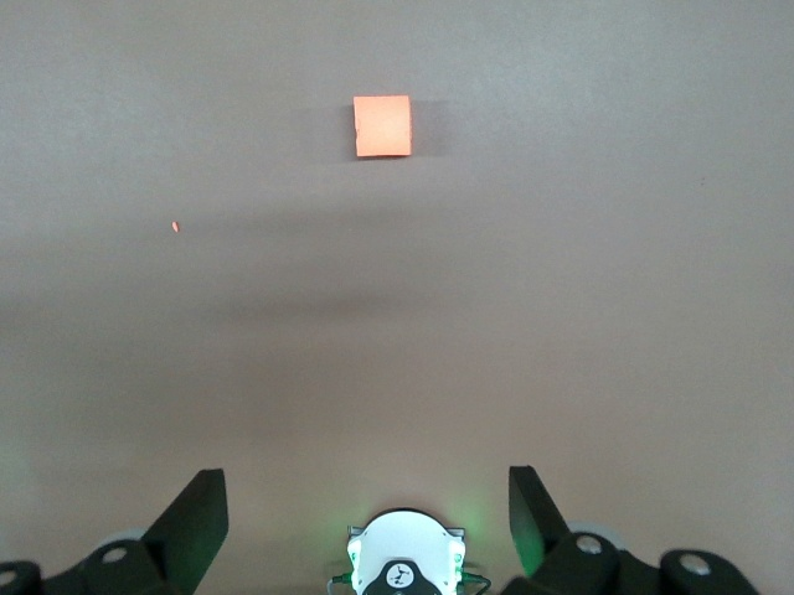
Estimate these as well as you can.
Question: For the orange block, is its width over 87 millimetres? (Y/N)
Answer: N

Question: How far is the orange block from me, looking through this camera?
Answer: about 519 millimetres

